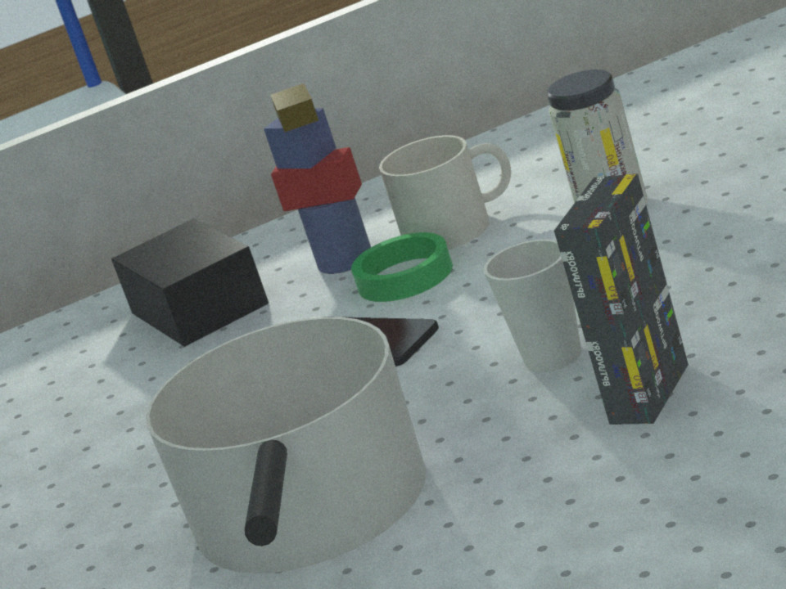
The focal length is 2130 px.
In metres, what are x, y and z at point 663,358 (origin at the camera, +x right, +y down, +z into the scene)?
(0.215, 0.051, 1.690)

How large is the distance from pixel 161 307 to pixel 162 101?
0.321 metres

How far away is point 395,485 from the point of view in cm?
164.2

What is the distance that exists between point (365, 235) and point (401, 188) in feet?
0.250

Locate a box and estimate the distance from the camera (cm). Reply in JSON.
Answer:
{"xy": [622, 298], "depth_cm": 162.6}

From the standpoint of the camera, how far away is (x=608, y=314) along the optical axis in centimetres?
163.3

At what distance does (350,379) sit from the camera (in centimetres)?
176.0

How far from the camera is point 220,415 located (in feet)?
5.786

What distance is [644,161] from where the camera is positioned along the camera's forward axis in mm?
2138

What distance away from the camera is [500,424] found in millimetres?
1739

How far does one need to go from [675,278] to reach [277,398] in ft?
1.235

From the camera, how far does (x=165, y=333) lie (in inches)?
82.41

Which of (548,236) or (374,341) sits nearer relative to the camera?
(374,341)

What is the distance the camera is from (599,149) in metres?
1.985

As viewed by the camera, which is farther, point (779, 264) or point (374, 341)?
point (779, 264)

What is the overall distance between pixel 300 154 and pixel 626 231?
1.667 feet

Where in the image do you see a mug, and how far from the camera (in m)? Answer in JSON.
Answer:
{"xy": [440, 187], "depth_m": 2.058}

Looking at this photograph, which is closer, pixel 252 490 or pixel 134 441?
pixel 252 490

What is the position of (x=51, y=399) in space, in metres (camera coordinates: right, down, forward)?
(-0.328, 0.101, 2.040)
